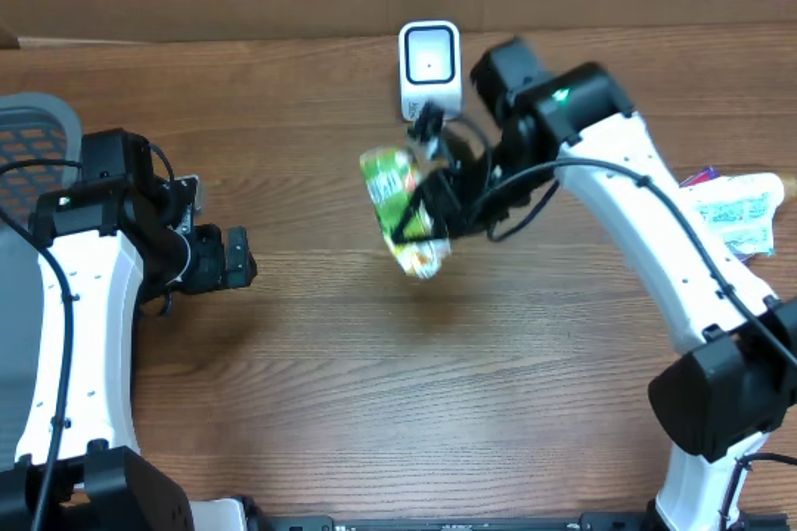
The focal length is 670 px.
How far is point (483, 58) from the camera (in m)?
0.61
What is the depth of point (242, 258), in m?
0.71
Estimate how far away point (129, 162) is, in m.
0.61
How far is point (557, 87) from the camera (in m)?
0.52
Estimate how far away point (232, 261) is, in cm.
71.3
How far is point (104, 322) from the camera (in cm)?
47.0
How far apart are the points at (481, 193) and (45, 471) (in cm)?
41.2
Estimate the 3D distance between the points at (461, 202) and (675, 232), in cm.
20.4
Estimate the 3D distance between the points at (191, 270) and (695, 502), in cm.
52.4
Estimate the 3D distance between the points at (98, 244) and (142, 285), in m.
0.21
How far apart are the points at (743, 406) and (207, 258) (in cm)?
50.4
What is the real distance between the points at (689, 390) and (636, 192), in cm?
14.2
